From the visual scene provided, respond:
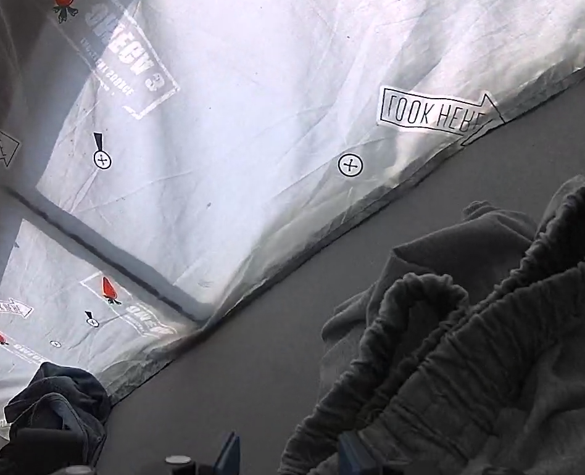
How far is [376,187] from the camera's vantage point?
0.513 meters

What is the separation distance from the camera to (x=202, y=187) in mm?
558

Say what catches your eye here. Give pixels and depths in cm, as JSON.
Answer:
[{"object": "gathered waistband", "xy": [460, 356], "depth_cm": 14.9}]

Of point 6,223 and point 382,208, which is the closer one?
point 382,208

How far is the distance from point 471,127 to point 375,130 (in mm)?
105

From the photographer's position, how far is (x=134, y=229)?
0.614 m

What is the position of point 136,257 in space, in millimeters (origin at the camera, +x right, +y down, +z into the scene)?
(-227, 24, 650)

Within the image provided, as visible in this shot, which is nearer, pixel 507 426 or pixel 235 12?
pixel 507 426

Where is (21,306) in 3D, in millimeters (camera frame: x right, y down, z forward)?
(-529, 112, 785)

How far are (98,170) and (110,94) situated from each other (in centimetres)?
11.4

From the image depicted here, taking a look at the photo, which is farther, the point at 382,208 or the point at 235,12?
the point at 382,208

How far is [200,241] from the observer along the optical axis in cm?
61.2

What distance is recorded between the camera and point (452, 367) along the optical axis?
0.149 metres

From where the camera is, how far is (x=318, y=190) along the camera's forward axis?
0.558 m

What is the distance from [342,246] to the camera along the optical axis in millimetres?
526

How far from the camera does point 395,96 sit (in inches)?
18.26

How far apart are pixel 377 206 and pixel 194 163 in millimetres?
217

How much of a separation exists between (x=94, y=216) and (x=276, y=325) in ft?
0.993
